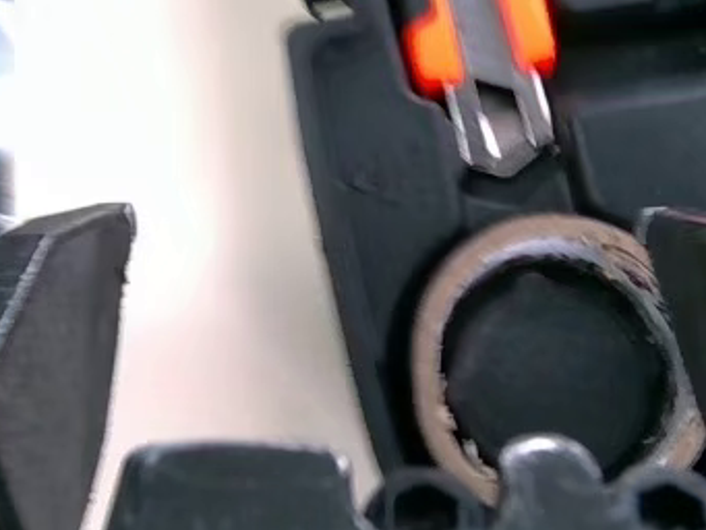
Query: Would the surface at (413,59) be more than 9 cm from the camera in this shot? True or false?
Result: True.
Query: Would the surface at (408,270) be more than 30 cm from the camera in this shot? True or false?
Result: False.
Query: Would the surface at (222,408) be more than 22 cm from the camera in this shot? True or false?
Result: False.
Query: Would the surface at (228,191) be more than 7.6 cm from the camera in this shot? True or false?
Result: True.
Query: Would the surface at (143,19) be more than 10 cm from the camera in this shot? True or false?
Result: True.
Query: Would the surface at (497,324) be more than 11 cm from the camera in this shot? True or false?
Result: True.
